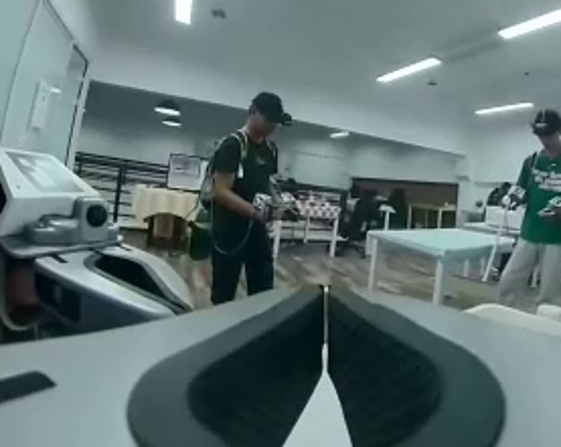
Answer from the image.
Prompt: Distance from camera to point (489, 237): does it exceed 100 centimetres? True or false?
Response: True

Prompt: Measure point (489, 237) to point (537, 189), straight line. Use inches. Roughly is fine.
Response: 33 inches

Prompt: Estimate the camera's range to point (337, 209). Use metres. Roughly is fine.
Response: 4.63 metres

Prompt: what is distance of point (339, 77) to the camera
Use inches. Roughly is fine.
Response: 209 inches

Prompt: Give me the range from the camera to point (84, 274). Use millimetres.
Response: 176 millimetres

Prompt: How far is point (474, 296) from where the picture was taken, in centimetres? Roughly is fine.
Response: 321 centimetres

